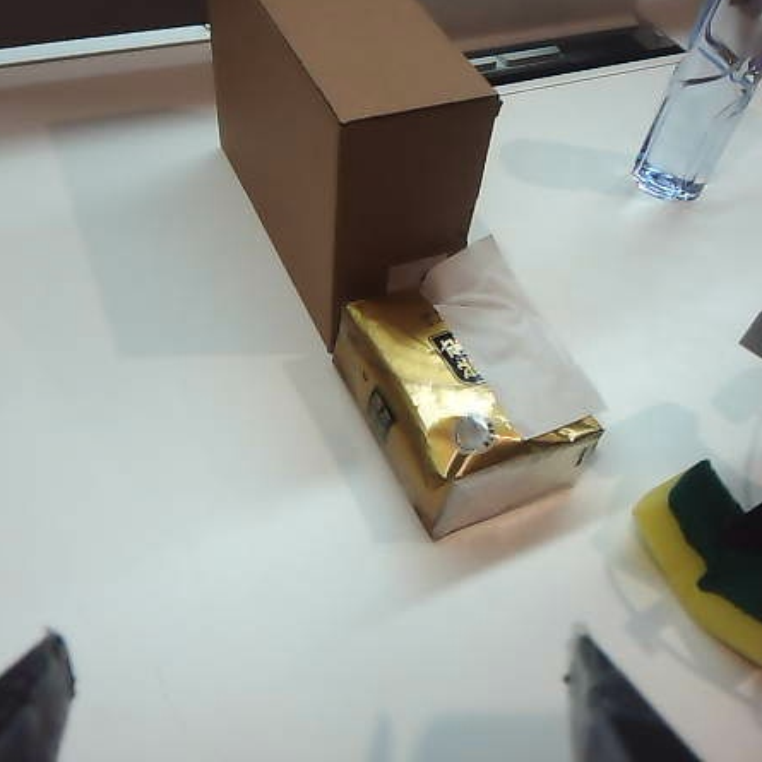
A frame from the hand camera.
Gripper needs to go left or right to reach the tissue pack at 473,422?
Right
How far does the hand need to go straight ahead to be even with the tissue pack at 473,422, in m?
About 0.271m
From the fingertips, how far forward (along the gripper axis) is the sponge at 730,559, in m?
About 0.252m
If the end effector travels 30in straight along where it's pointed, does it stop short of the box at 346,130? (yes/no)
No
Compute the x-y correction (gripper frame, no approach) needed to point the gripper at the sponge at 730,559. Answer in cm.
18.9cm to the right, 22.2cm down
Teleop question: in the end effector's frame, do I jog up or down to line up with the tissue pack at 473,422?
Down
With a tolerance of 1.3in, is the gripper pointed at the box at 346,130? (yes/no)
Yes
